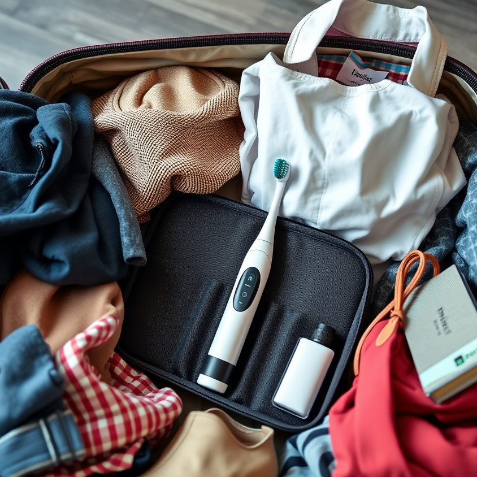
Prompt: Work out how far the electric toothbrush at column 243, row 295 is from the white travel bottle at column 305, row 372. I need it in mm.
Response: 102mm

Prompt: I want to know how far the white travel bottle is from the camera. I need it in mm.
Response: 821mm

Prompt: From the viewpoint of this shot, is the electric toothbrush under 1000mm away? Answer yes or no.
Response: yes

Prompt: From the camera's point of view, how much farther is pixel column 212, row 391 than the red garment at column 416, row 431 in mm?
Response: 113mm

